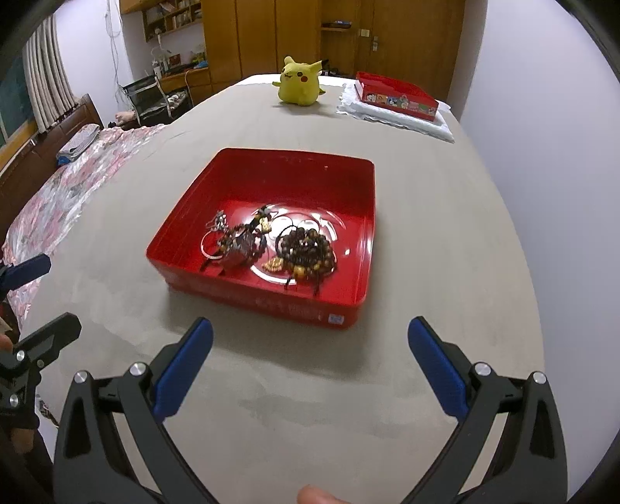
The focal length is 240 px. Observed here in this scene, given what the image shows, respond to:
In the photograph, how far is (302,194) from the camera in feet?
1.23

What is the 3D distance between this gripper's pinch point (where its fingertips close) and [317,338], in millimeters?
130

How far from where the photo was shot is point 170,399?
0.06m

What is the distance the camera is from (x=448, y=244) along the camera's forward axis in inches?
12.86

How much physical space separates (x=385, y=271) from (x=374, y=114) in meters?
0.50

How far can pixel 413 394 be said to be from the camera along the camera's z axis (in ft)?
0.68

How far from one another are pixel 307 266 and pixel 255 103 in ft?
2.12

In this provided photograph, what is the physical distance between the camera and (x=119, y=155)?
3.873 feet

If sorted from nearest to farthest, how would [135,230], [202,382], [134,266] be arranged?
[202,382] < [134,266] < [135,230]

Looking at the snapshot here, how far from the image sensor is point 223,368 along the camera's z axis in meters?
0.22

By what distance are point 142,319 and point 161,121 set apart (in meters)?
2.44

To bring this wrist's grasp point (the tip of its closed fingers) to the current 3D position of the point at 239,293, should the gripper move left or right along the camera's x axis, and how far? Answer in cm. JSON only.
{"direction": "left", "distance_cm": 7.3}

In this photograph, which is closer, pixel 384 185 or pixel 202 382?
pixel 202 382

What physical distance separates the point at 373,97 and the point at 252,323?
0.67 m

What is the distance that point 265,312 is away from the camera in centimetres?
25.4

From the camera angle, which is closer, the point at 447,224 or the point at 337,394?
the point at 337,394

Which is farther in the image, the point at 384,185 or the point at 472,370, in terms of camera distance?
the point at 384,185

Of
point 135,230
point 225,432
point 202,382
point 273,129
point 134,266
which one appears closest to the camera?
point 225,432

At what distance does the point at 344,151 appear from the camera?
1.527 ft

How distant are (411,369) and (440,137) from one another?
63.4 cm

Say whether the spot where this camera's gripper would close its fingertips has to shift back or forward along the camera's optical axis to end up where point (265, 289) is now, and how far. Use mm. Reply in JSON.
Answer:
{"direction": "forward", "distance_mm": 80}

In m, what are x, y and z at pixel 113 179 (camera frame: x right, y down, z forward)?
(-0.519, -0.196, 0.438)

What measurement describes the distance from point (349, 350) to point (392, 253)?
0.15 m

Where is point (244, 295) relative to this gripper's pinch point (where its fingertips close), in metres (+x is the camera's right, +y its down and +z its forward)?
(-0.068, 0.005, 0.103)

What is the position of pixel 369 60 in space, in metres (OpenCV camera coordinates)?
(0.618, -2.044, 1.834)

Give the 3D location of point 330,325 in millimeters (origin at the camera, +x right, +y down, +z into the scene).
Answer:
(20, 77, 247)

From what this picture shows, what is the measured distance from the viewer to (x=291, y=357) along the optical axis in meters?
0.23
